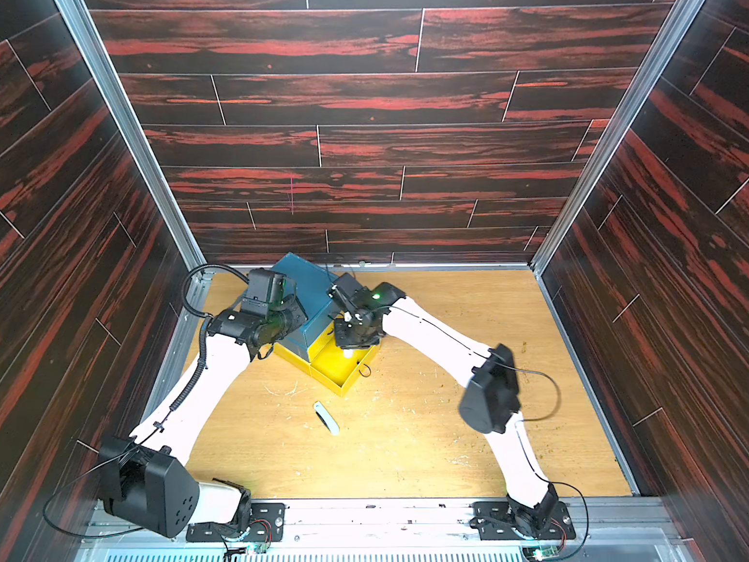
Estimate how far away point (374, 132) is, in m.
0.885
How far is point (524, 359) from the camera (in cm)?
100.8
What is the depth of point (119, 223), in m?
0.855
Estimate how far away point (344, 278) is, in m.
0.709
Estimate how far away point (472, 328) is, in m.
1.087
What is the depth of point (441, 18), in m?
0.706
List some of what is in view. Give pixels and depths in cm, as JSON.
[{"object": "aluminium front rail", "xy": [642, 528], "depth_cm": 74.5}]
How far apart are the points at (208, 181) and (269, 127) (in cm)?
25.0
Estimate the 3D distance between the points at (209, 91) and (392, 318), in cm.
67.8
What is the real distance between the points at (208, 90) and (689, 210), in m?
1.043
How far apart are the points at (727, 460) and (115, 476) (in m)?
0.973
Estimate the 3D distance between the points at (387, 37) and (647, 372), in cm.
92.1
